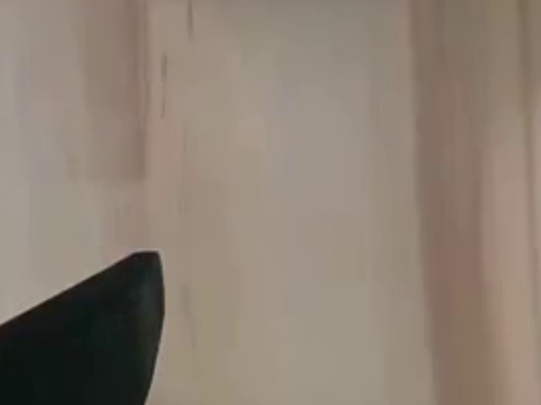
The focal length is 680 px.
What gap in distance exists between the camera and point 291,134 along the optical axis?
0.908 ft

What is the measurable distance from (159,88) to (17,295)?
0.316 ft

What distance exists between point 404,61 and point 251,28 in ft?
0.214

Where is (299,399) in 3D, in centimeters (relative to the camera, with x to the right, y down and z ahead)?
(1.3, 8.0, 28.0)

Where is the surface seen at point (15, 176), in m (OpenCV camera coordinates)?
(-0.097, -0.011, 0.269)

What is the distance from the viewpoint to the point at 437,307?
0.283 metres

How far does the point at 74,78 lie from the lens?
0.885ft

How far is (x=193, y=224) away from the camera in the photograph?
275mm

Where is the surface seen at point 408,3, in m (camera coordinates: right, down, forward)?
(0.059, -0.085, 0.279)

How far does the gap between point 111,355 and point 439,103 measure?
22.3cm

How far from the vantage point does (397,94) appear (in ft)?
0.918

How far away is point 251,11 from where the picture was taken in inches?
10.80

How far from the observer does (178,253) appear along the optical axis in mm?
274

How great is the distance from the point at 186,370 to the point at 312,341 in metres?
0.051

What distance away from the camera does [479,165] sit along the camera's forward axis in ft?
0.929

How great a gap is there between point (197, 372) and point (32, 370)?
21.2 cm

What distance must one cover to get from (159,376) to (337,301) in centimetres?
7.6

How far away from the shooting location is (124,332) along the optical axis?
9.1 centimetres
